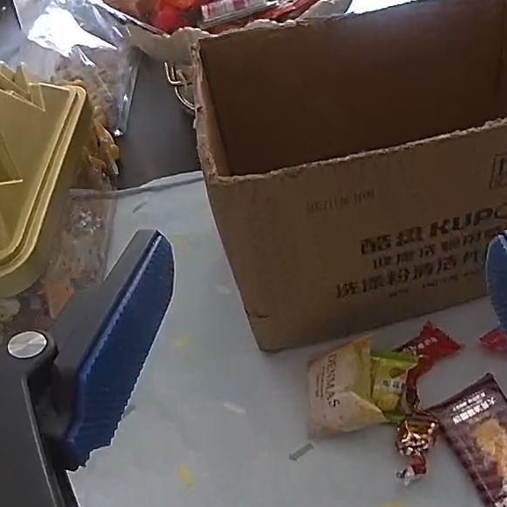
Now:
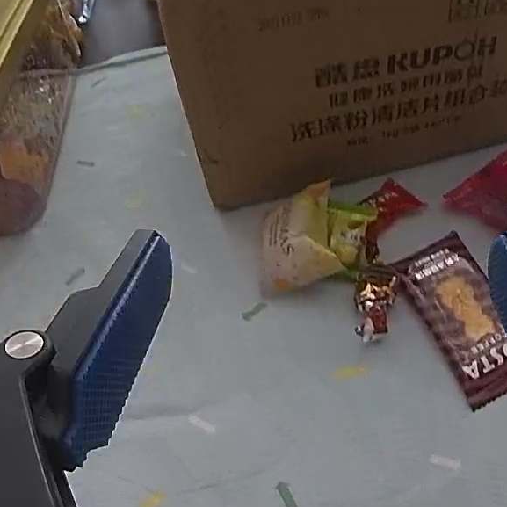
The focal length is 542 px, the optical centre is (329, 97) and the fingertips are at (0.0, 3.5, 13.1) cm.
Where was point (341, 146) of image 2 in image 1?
[383, 298]
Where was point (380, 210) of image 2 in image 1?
[420, 356]
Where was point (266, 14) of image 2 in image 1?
[314, 199]
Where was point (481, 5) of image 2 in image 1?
out of view
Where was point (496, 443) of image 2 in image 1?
out of view
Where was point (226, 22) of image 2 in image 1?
[274, 209]
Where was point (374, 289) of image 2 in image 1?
[414, 437]
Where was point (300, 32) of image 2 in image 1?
[347, 211]
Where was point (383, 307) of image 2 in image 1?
[422, 452]
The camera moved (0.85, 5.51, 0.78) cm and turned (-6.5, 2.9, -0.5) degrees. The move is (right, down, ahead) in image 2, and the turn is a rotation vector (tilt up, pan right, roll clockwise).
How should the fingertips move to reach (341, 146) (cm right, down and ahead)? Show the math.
In image 1: (383, 298)
Lens distortion: too large to triangulate
Estimated depth ~ 30.3 cm
Right of the camera = (x - centre x) * depth / focal length = (341 - 329) * 30.3 / 542 = 0.7 cm
Down from the camera = (y - centre y) * depth / focal length = (146 - 97) * 30.3 / 542 = 2.7 cm
Offset = (right, down, depth) - fingertips = (0.7, 2.7, 30.3) - (0.0, 3.5, 13.1) = (0.7, -0.8, 17.2) cm
Between the fingers? no
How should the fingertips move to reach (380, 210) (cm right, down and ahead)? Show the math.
In image 1: (420, 356)
Lens distortion: too large to triangulate
Estimated depth ~ 29.4 cm
Right of the camera ~ 2.9 cm
Down from the camera ~ 6.3 cm
Offset = (right, down, depth) - fingertips = (2.9, 6.3, 29.4) - (0.0, 3.5, 13.1) = (2.9, 2.8, 16.3) cm
Between the fingers? no
